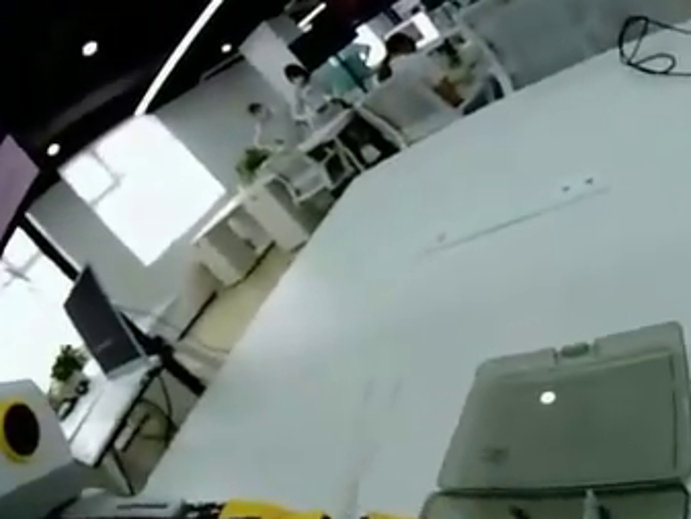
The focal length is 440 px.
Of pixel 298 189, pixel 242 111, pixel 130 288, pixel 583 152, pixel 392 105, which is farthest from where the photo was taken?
pixel 242 111

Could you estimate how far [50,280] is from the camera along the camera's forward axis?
13.200 feet

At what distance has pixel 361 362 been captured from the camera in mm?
507

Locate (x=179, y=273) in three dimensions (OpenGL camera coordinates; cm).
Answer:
(-202.6, -13.6, -503.4)

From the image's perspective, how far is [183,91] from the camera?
577.9 centimetres

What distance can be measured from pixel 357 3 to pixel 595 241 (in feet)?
8.49

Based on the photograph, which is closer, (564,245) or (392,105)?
(564,245)

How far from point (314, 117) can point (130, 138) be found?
2638 millimetres

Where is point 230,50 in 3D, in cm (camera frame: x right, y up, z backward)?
(-167.7, 316.6, -578.9)

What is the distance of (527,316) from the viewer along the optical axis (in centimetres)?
37.4

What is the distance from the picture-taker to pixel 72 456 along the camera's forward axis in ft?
0.53

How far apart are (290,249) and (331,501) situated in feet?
13.16

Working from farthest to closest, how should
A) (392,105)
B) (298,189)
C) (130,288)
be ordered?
(130,288)
(298,189)
(392,105)

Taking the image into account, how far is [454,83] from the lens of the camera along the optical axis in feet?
7.73

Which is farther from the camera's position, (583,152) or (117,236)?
(117,236)

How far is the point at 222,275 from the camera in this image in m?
5.00

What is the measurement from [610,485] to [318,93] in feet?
15.01

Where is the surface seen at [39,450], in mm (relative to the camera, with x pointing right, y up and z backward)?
(-133, -77, -140)

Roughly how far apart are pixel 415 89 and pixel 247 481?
6.376 ft

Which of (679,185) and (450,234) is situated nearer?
(679,185)

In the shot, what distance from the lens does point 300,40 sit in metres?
3.56

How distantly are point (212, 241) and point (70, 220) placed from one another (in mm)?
1803

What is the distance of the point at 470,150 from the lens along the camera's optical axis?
84.1cm
